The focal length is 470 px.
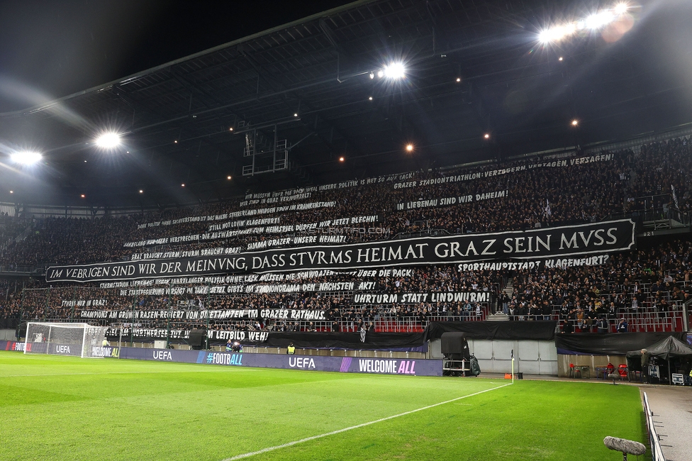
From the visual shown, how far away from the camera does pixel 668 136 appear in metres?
31.0

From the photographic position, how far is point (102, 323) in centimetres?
3950

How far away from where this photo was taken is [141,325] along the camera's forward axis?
1441 inches

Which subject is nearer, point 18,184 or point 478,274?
point 478,274

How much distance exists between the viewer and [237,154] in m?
42.0

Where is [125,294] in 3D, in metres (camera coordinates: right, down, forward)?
(-18.82, 5.48, 40.25)

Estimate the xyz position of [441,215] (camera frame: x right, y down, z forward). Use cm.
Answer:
(670, -107, 3309)

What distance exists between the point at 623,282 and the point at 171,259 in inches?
1283

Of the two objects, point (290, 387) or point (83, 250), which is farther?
point (83, 250)

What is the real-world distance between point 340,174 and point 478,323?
20820mm

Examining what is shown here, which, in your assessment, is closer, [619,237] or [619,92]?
[619,237]

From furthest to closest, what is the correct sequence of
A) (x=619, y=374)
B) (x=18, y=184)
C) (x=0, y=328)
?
(x=18, y=184) > (x=0, y=328) > (x=619, y=374)

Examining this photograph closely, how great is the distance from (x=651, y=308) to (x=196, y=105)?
30.4 meters

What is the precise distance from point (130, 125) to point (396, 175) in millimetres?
20860

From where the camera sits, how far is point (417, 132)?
119ft

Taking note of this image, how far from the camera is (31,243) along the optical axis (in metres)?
51.2

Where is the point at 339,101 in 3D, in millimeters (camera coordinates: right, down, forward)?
(-405, -8703, 31672)

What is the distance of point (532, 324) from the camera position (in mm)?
24109

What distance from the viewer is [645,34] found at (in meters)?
23.6

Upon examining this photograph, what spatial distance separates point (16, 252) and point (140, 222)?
14.0 m

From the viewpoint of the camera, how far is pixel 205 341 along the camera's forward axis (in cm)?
3017

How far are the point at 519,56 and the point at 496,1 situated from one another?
15.6ft

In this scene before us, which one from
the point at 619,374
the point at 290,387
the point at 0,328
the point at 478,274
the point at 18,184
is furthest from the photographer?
the point at 18,184
